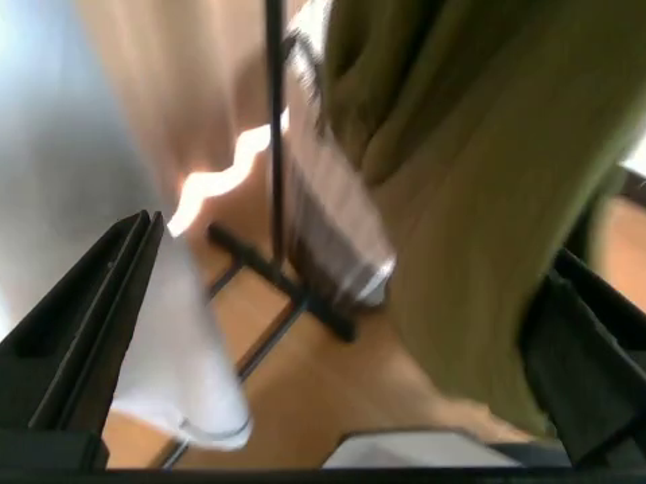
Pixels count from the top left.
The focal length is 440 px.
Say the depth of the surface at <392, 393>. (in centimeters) About 82.1 centimeters
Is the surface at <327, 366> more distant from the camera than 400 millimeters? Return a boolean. True
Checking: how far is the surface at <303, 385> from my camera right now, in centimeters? About 80.5 centimeters
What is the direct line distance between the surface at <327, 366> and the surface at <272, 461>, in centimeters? About 19.3 centimeters
